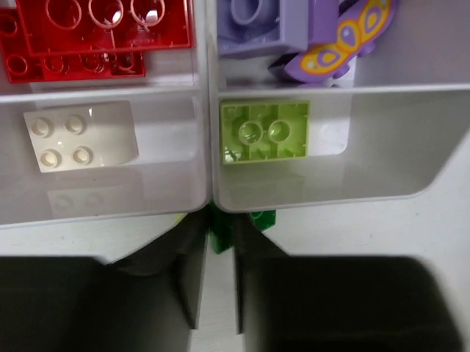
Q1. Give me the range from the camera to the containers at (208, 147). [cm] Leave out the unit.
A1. 9.4

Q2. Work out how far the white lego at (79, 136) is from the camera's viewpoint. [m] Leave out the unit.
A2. 0.147

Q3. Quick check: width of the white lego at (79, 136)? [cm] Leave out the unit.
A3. 3.2

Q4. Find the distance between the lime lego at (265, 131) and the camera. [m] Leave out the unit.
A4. 0.156

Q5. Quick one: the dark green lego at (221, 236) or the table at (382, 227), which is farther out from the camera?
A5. table

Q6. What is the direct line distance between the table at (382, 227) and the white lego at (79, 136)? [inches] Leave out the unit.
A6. 8.3

